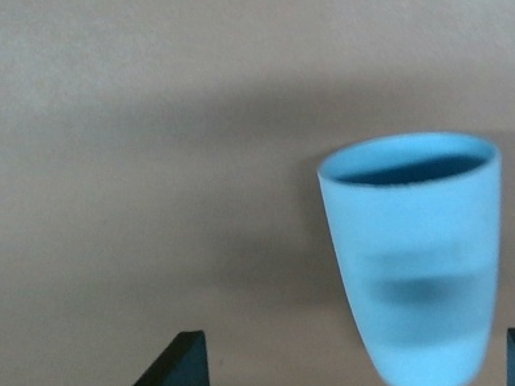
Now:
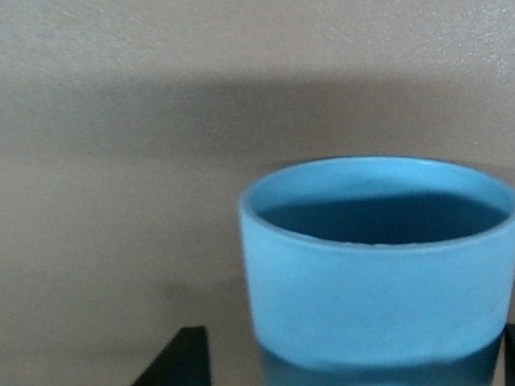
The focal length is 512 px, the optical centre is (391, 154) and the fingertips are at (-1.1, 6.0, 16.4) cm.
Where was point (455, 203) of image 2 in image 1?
[456, 161]
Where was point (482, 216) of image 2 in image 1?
[476, 168]
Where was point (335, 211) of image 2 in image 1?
[377, 177]
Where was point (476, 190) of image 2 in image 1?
[469, 149]
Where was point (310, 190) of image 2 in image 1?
[352, 163]
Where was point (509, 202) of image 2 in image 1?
[492, 156]
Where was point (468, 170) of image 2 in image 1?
[463, 135]
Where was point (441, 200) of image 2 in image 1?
[448, 160]
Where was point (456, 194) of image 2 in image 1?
[457, 154]
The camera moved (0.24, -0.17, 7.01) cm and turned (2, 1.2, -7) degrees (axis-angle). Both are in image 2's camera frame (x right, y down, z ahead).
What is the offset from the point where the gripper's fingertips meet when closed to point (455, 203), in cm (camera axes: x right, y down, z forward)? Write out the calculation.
Same point in image 1: (456, 161)
Lens distortion: small
Without the rotation = (456, 161) rotated by (-2, -1.2, 7) degrees = (443, 186)
Disparity in y = 186 - 203 = -17 px
Pixels from centre = 186 - 154 = 32 px
Depth = (focal length * move down - pixels from centre * move ahead) / disparity = (512 * (-0.17) - 32 * 7.01) / (-17) = (-87.04 - 224.32) / (-17) = -311.36 / (-17) = 18.3 cm
Right of the camera = (x - centre x) * depth / focal length = (455 - 391) * 18.3 / 512 = 2.3 cm
Down from the camera = (y - centre y) * depth / focal length = (203 - 154) * 18.3 / 512 = 1.8 cm
From the fingertips = (right, down, depth) - fingertips = (2.3, 1.8, 18.3) - (-1.1, 6.0, 16.4) = (3.4, -4.2, 1.9) cm
Between the fingers? no
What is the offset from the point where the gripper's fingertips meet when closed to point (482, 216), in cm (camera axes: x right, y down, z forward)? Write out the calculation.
Same point in image 1: (476, 168)
Lens distortion: small
Without the rotation = (476, 168) rotated by (-2, -1.2, 7) degrees = (462, 195)
Disparity in y = 195 - 216 = -21 px
Pixels from centre = 195 - 154 = 41 px
Depth = (focal length * move down - pixels from centre * move ahead) / disparity = (512 * (-0.17) - 41 * 7.01) / (-21) = (-87.04 - 287.41) / (-21) = -374.45 / (-21) = 17.8 cm
Right of the camera = (x - centre x) * depth / focal length = (482 - 391) * 17.8 / 512 = 3.2 cm
Down from the camera = (y - centre y) * depth / focal length = (216 - 154) * 17.8 / 512 = 2.2 cm
From the fingertips = (right, down, depth) - fingertips = (3.2, 2.2, 17.8) - (-1.1, 6.0, 16.4) = (4.3, -3.8, 1.4) cm
Between the fingers? no
